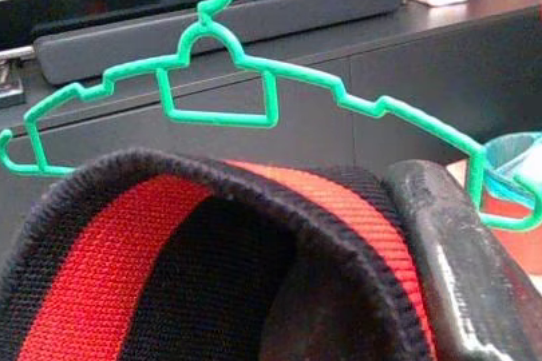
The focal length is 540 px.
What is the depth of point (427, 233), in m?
0.068
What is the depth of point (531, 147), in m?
1.188
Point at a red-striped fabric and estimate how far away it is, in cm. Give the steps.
Pixel: (70, 353)
Opposite edges: (51, 289), (129, 326)
Span in pixels = sqrt((129 - 51)^2 + (326 - 289)^2) = 86 px
Physical span ≈ 1.3 cm
Depth = focal length * physical span / span in pixels = 540 * 1.3 / 86 = 8.2 cm
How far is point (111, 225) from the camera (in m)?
0.073
